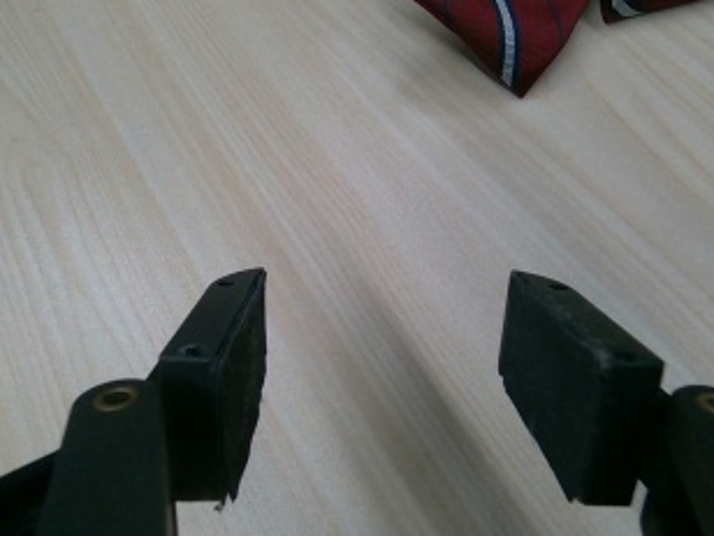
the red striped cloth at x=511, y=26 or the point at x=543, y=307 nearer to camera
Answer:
the point at x=543, y=307
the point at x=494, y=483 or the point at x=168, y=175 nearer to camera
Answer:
the point at x=494, y=483
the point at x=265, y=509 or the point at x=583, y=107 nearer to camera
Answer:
the point at x=265, y=509
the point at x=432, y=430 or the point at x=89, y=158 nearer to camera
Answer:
the point at x=432, y=430
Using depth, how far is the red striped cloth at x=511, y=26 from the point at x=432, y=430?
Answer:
5.1 inches
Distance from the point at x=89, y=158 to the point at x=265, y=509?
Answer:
5.4 inches
